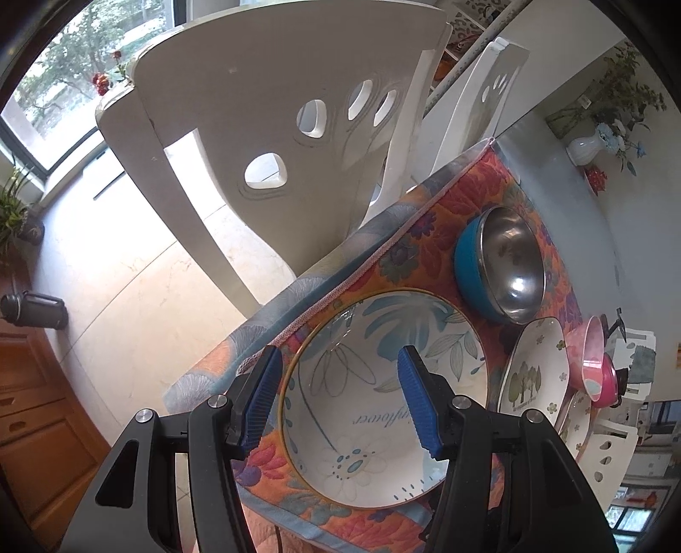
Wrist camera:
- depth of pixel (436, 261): 24.8 cm
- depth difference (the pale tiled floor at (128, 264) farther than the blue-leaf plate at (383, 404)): 57.6 cm
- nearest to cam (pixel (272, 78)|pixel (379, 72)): Pixel (272, 78)
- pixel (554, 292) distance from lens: 32.4 cm
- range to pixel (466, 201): 27.5 cm
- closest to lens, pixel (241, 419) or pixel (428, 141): Pixel (241, 419)
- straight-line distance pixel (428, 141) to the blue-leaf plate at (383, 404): 104.5 cm
